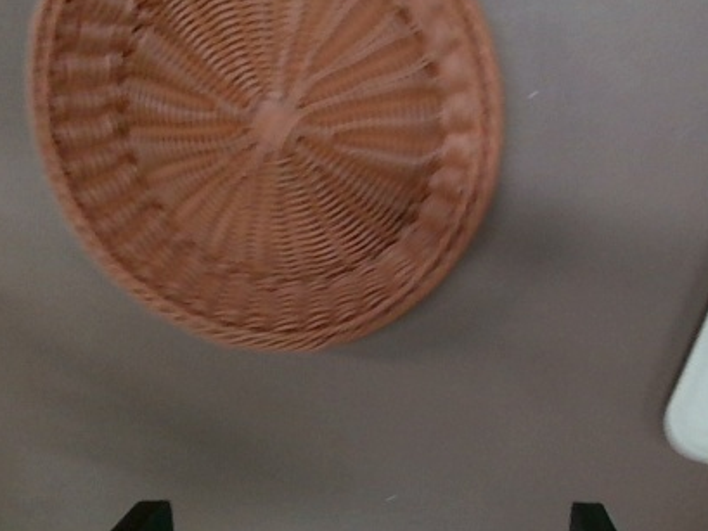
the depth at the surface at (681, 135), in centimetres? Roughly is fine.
about 41 centimetres
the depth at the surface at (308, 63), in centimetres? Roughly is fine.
about 44 centimetres
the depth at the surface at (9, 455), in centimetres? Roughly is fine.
about 60 centimetres
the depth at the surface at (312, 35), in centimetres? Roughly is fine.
about 44 centimetres
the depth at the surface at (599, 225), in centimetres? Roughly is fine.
about 44 centimetres
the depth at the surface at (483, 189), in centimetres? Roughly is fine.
about 40 centimetres
